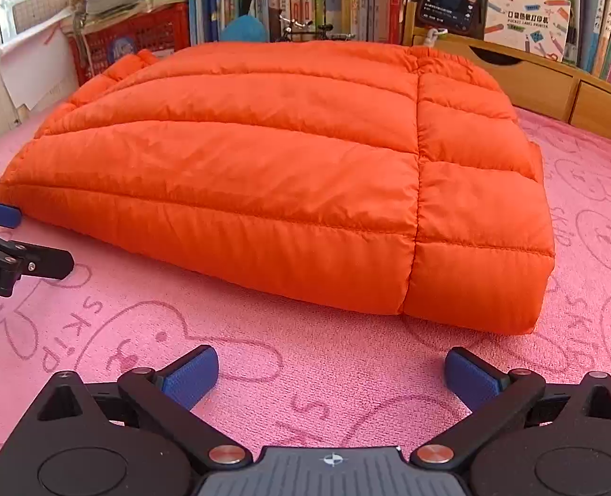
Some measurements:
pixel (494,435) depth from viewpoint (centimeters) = 5.8
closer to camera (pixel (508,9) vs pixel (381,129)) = pixel (381,129)
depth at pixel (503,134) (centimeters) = 17.3
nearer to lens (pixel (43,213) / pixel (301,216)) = pixel (301,216)
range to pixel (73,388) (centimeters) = 7.2
